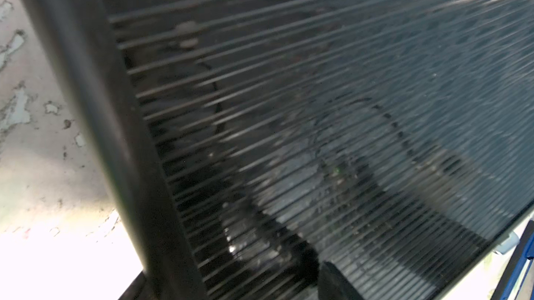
### How far does the ribbed lid seen at <351, 81> lie from the point of view of this shot? [centimeters] Round it.
About 8 cm

### How far do I shift left or right to line up with the ribbed lid seen at <351, 81>? [centimeters] Round it.
Right 4 cm

### From what the wrist cam shows, up or down to be dead-on the ribbed lid seen at <351, 81>?
Up

